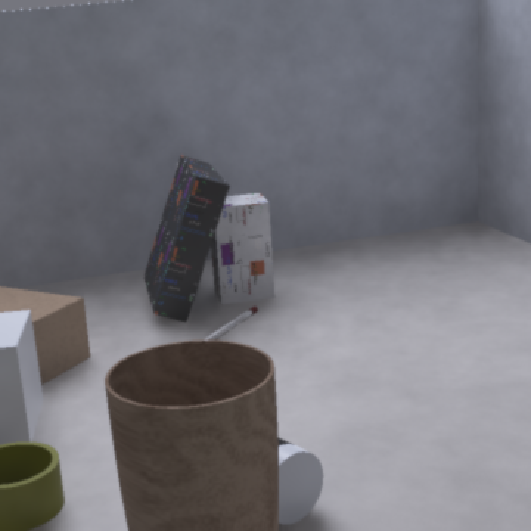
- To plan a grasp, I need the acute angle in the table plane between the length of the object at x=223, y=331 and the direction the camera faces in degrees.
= 29
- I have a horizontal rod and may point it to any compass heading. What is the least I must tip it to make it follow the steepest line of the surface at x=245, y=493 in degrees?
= 88
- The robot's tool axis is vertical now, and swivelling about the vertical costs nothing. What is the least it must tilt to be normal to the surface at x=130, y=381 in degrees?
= 90
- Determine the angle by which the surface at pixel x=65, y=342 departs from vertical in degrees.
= 0
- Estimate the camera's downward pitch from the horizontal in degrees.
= 17
